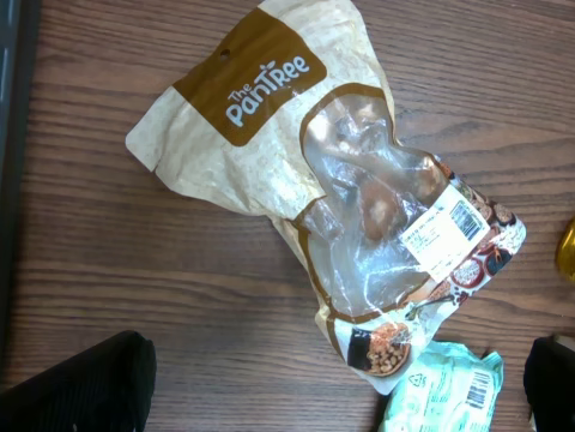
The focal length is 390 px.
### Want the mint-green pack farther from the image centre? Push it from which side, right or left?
Left.

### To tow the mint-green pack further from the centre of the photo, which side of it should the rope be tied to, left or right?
Right.

